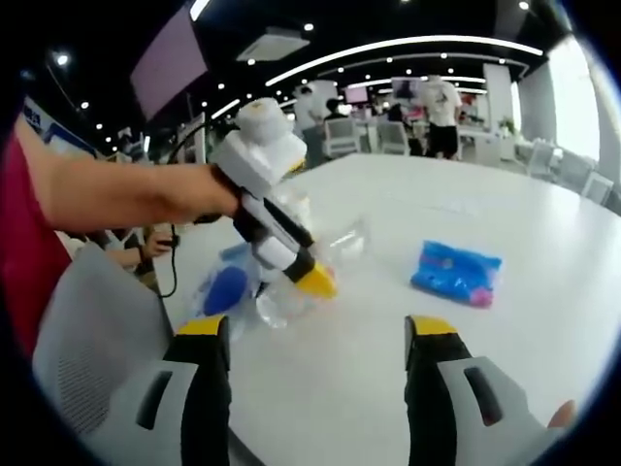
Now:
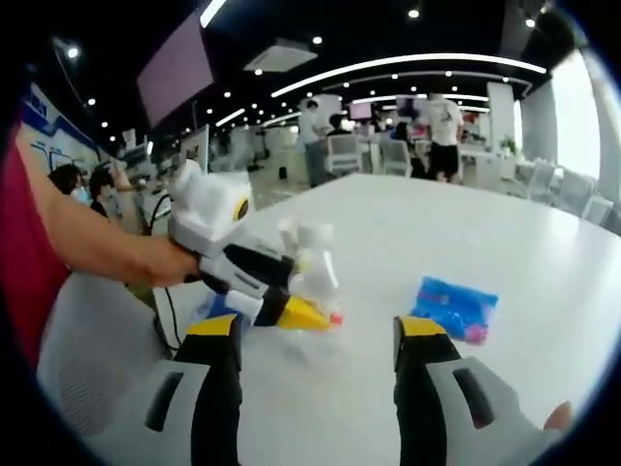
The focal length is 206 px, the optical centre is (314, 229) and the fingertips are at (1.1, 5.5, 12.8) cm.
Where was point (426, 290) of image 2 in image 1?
[428, 254]
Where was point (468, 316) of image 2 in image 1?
[472, 279]
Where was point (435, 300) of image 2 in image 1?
[437, 264]
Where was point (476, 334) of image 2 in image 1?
[482, 298]
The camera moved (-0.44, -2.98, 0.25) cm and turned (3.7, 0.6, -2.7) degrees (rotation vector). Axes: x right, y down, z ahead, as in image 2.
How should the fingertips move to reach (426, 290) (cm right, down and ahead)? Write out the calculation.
Match in image 1: (428, 254)
Lens distortion: too large to triangulate
Depth ≈ 26.5 cm
Right of the camera ≈ 16.7 cm
Down from the camera ≈ 9.2 cm
From the fingertips = (right, down, depth) - fingertips = (16.7, 9.2, 26.5) - (1.1, 5.5, 12.8) = (15.6, 3.7, 13.7) cm
Between the fingers? no
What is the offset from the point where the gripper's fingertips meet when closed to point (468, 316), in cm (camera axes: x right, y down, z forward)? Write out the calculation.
Match in image 1: (472, 279)
Lens distortion: too large to triangulate
Depth ≈ 21.4 cm
Right of the camera ≈ 22.0 cm
Down from the camera ≈ 12.4 cm
From the fingertips = (right, down, depth) - fingertips = (22.0, 12.4, 21.4) - (1.1, 5.5, 12.8) = (20.9, 6.9, 8.6) cm
Between the fingers? no
